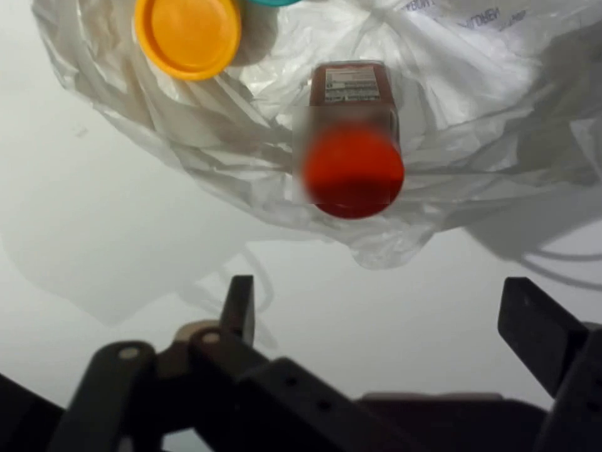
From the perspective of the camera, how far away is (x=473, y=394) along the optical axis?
0.463 m

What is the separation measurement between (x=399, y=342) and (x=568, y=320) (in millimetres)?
310

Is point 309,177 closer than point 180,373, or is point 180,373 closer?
point 180,373

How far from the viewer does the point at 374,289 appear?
388 mm

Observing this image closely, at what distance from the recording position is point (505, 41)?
0.831ft

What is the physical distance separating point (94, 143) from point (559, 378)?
311 millimetres

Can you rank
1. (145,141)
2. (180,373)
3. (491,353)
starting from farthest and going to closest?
(491,353) > (145,141) > (180,373)

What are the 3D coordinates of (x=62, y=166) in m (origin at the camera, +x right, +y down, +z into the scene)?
(-0.177, -0.044, 0.339)

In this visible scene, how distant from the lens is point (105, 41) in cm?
22.1

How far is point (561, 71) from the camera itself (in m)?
0.260

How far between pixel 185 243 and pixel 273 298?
0.091 metres

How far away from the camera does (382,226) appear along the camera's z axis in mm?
269

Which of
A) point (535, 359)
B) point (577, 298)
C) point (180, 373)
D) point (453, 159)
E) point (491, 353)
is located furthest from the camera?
point (491, 353)

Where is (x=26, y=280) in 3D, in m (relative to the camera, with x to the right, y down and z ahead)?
(-0.252, 0.050, 0.417)

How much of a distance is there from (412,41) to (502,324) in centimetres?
16.8

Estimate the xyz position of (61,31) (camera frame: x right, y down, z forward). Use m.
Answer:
(-0.105, -0.085, 0.201)

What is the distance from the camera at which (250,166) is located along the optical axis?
0.812 feet

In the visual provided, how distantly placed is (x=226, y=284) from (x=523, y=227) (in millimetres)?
240

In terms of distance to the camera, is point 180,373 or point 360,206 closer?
point 180,373

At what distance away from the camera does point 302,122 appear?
0.955ft

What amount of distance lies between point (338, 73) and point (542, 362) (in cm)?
17.9

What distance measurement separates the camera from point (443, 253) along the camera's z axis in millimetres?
359

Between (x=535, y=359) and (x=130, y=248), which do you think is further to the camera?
(x=130, y=248)
